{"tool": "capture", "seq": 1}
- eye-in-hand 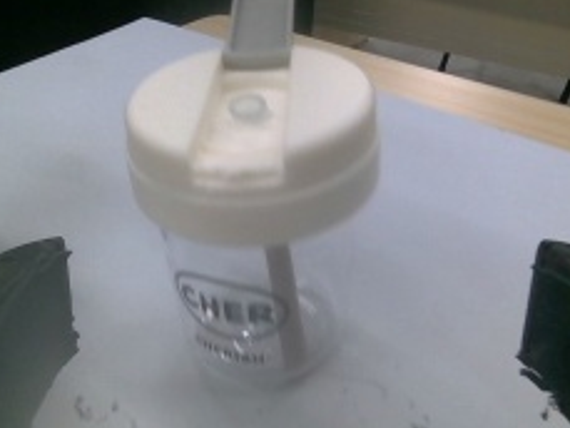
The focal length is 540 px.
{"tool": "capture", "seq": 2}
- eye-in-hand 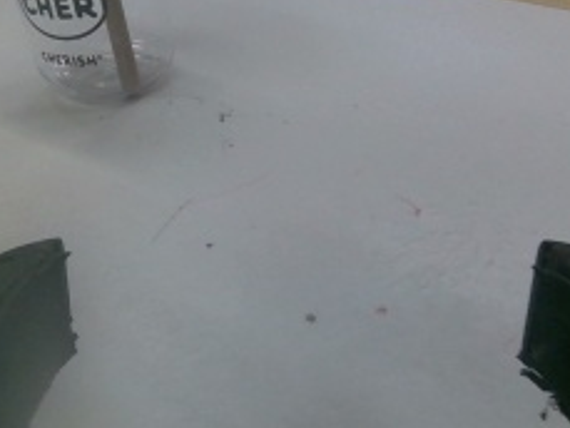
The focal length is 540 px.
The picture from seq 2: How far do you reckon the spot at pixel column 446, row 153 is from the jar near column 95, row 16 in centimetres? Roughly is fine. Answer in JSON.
{"value_cm": 16}

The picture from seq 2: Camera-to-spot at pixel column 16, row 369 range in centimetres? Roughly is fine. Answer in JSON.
{"value_cm": 7}

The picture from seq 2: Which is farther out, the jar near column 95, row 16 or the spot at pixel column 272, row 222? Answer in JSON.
{"value": "jar near column 95, row 16"}

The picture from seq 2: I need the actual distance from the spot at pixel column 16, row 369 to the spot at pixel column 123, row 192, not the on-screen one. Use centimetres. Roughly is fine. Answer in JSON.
{"value_cm": 14}

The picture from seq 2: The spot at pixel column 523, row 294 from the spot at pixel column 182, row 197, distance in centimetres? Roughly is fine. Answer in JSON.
{"value_cm": 12}

